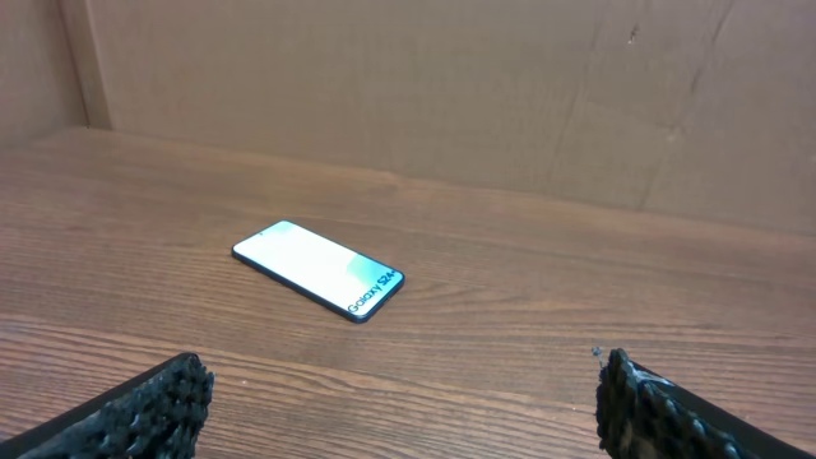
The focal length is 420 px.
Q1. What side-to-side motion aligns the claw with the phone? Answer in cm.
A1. 7.0 cm to the left

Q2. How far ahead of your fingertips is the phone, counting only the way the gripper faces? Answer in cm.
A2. around 25.7 cm

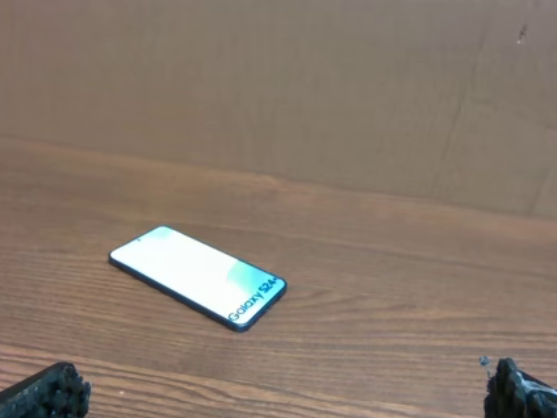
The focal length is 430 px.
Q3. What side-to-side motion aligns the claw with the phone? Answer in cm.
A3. 7.0 cm to the left

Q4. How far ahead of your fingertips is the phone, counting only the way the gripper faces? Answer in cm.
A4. around 25.7 cm

